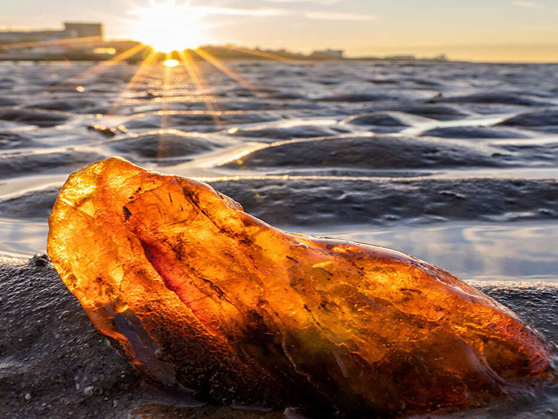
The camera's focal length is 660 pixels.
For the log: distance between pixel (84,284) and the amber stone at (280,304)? 3 cm
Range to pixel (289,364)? 8 cm
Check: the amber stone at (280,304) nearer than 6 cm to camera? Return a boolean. false
